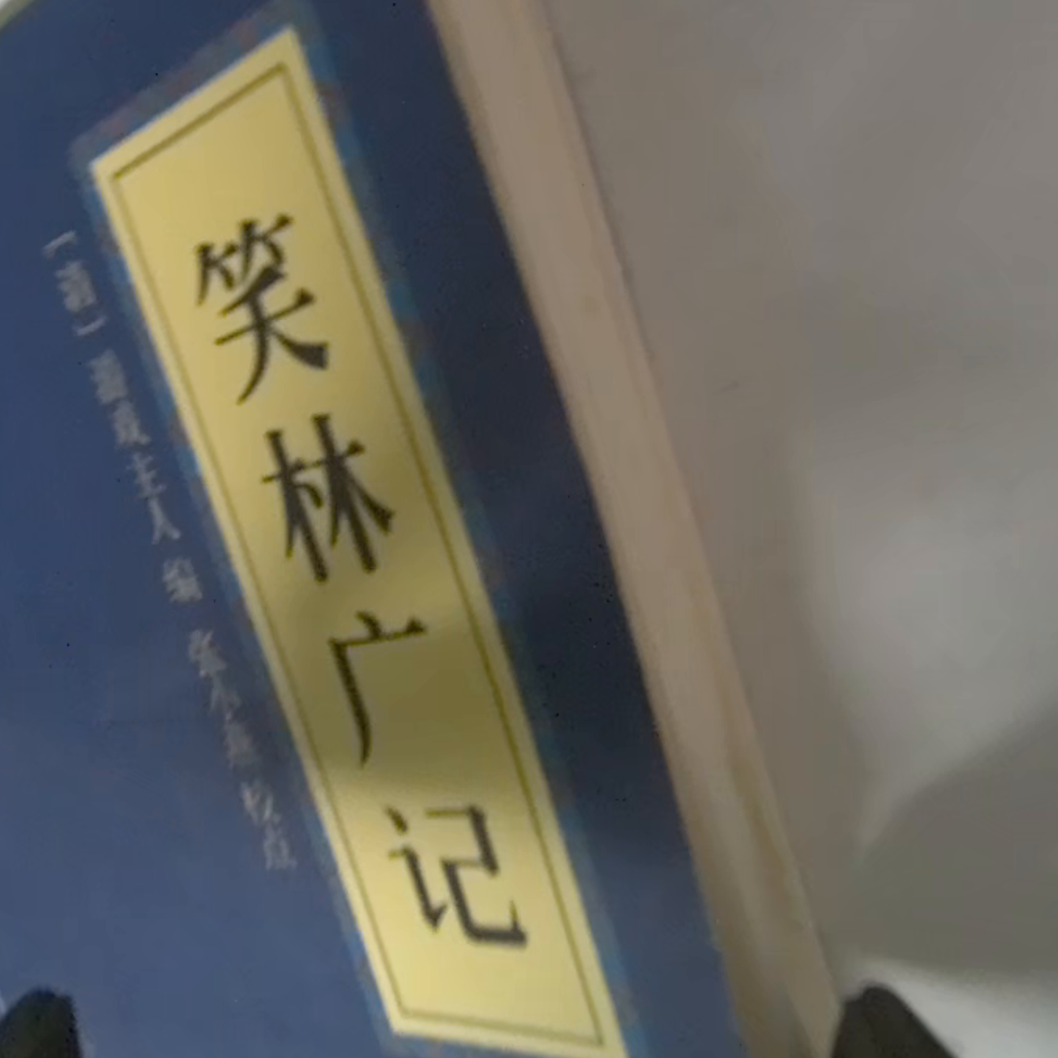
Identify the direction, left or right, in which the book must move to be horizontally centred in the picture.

Right.

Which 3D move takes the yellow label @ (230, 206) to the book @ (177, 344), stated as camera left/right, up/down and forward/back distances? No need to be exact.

Left: 1 cm, then down: 1 cm, then forward: 1 cm.

